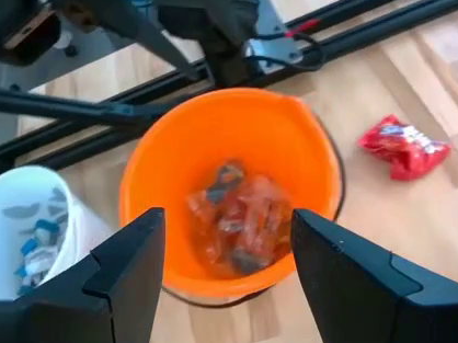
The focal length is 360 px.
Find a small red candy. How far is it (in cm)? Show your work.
Location: (394, 141)
Endpoints: (380, 122), (428, 170)
Apparent span = √((428 − 380)² + (170 − 122)²) = 68 px
Actual span ≈ 6.8 cm
Distance from the camera = focal length × actual span ÷ apparent span = 360 × 6.8 ÷ 68 = 36.0 cm
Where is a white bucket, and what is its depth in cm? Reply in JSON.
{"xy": [26, 196], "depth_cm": 39.7}
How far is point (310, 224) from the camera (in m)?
0.093
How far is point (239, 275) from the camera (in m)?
0.330
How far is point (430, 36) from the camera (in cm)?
41.7
